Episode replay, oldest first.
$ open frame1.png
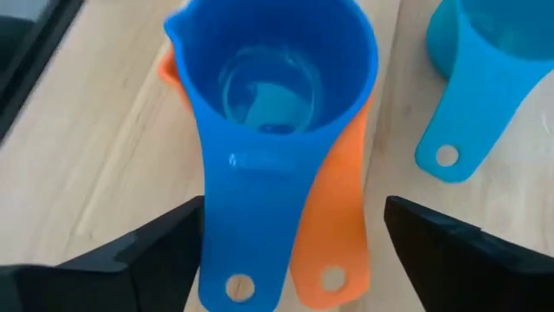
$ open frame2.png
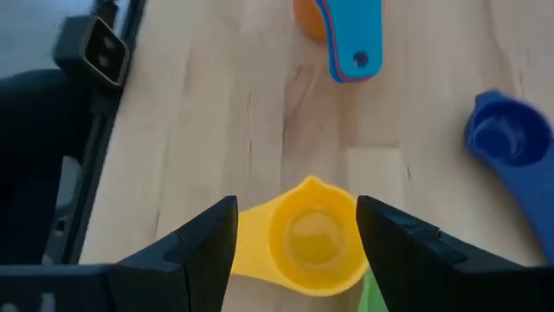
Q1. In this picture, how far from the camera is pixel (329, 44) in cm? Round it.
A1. ~20 centimeters

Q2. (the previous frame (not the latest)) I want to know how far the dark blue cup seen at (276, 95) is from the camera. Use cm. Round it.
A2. ~13 centimeters

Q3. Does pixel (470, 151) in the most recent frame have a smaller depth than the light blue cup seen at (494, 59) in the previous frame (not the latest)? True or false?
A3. false

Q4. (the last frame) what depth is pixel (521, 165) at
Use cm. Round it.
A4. ~19 centimeters

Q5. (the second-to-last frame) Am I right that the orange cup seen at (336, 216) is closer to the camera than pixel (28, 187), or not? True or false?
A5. true

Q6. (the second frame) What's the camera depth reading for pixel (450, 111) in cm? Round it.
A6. ~23 centimeters

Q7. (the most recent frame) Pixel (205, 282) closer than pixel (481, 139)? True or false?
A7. true

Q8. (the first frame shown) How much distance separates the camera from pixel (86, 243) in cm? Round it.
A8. ~15 centimeters

